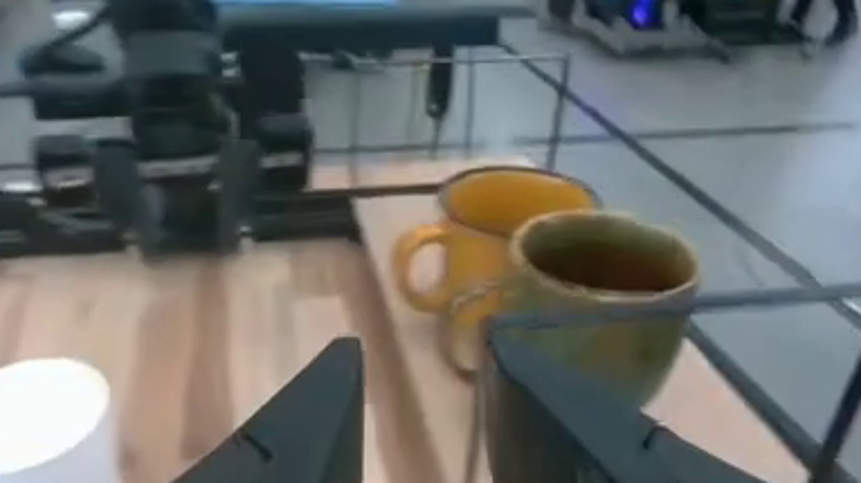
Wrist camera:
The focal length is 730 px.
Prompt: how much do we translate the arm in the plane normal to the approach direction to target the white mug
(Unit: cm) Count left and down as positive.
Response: (+18.2, +17.4)

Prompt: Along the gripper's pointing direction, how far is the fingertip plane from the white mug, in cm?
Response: 22.1

